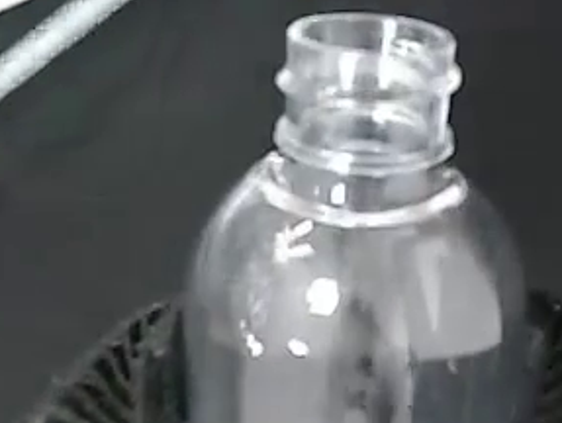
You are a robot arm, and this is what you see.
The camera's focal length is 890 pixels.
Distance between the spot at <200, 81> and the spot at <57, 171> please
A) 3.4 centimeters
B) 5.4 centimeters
A
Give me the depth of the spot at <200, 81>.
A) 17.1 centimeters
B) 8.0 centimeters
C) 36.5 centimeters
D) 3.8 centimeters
A
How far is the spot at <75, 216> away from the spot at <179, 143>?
2.6 centimeters
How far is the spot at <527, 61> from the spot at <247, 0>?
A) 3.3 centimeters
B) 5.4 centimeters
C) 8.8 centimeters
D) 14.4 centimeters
B
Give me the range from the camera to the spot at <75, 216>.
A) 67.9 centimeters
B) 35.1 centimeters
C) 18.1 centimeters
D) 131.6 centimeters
C
